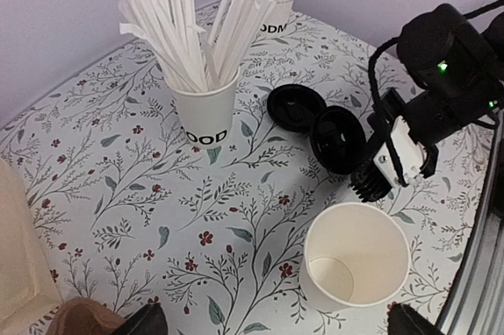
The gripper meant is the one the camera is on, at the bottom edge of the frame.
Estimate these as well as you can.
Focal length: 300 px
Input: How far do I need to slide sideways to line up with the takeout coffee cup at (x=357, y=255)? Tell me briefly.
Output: Probably 8.4 centimetres to the right.
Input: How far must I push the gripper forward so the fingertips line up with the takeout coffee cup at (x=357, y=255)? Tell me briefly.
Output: Looks like 16.7 centimetres.
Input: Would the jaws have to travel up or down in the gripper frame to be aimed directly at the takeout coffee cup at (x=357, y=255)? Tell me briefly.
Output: Move down.
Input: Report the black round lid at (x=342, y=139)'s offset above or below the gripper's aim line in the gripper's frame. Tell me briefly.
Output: It's 4.2 centimetres down.
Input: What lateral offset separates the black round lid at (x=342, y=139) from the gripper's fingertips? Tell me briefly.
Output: It comes to 8.6 centimetres to the right.
